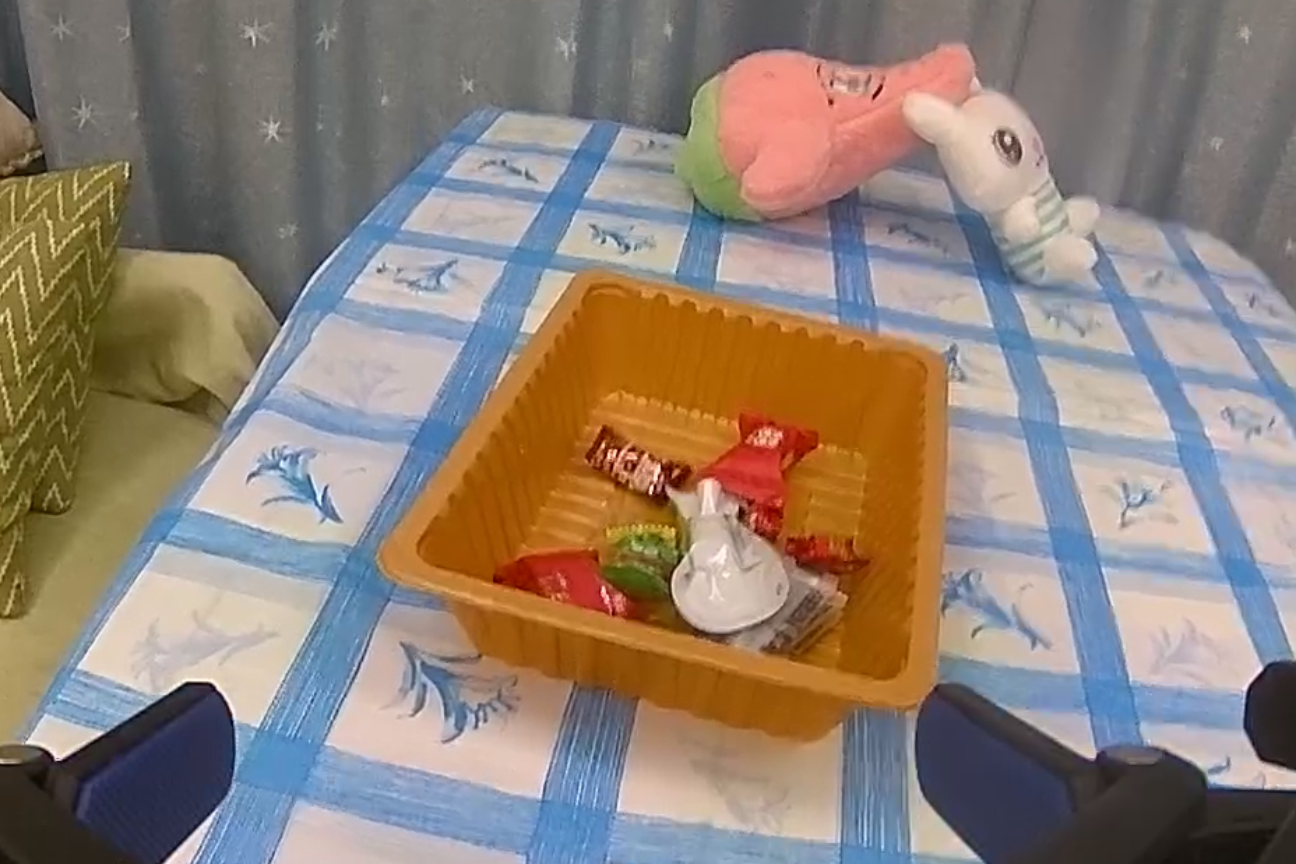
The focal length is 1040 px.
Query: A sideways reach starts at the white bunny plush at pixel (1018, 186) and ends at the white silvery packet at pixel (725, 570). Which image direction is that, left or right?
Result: Left
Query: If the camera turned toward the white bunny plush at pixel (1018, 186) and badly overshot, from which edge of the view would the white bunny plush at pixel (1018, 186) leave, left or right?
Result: Left
